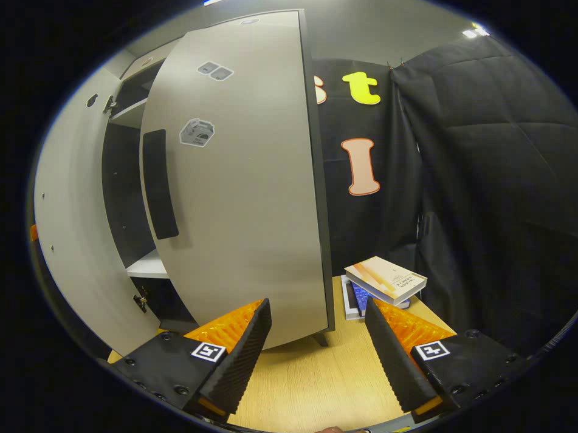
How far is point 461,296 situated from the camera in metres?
0.526

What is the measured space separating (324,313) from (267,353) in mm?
253

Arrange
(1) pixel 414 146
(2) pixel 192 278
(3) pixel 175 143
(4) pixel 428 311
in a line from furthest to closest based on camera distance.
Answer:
(1) pixel 414 146, (4) pixel 428 311, (2) pixel 192 278, (3) pixel 175 143

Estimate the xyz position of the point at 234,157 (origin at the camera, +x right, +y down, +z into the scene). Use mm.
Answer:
(-71, -84, 230)

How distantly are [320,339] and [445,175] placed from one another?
819 millimetres

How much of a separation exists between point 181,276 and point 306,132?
11.58 inches

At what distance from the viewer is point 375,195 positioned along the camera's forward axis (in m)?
0.780

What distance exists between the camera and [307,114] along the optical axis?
24.4cm

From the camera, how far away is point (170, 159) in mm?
204

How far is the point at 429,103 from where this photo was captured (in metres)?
0.530

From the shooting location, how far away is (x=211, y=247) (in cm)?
24.5

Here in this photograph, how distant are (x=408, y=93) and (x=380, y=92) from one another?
151mm

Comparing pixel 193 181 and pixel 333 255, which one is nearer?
pixel 193 181

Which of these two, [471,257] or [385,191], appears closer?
[471,257]

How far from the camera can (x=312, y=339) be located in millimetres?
439

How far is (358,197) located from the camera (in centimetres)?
76.7

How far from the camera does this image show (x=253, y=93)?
0.696 ft

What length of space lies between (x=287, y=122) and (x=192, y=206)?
17.7 centimetres

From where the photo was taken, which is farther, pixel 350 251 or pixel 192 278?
pixel 350 251

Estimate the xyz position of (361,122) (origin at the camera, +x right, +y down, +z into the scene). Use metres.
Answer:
(0.310, -0.491, 0.739)

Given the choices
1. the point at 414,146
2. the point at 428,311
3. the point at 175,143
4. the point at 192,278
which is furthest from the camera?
the point at 414,146

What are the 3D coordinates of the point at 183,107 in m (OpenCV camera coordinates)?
(-0.147, -0.161, 0.189)

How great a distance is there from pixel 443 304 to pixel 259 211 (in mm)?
952
